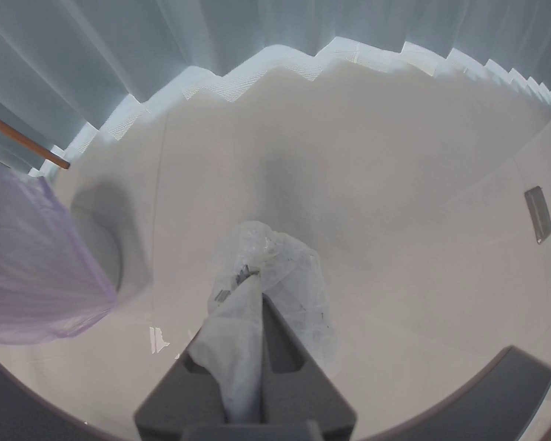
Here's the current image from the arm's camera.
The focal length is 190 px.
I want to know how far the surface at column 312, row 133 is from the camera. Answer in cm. 31.1
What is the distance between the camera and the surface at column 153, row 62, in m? 0.287
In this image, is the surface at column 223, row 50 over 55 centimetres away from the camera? no
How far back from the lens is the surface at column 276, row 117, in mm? 329
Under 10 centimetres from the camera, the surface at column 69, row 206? no
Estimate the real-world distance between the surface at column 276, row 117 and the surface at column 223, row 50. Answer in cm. 18.1
